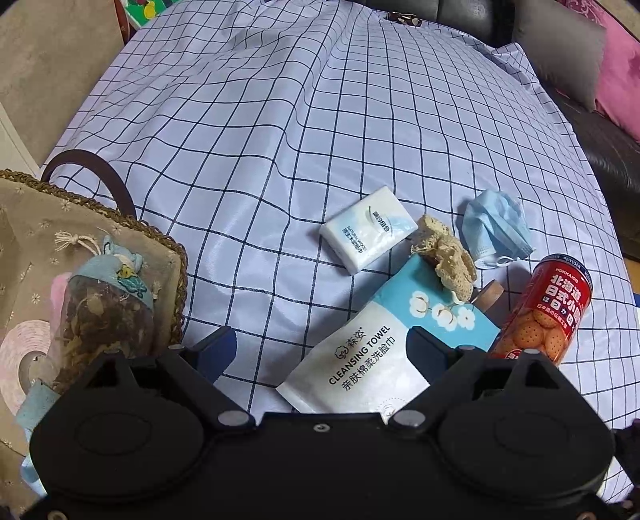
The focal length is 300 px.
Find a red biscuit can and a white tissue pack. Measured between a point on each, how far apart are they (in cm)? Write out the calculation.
Red biscuit can: pixel (545, 318), depth ≈ 19.2 cm
White tissue pack: pixel (376, 223), depth ≈ 25.5 cm
Gap in the image plane ≈ 15.8 cm
Depth gap = 25.5 - 19.2 = 6.3 cm
Straight-line distance = sqrt(gap in the image plane^2 + depth gap^2) = sqrt(15.8^2 + 6.3^2) = 17.0 cm
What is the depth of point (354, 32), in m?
0.486
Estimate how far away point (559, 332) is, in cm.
18.3
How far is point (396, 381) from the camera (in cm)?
18.3
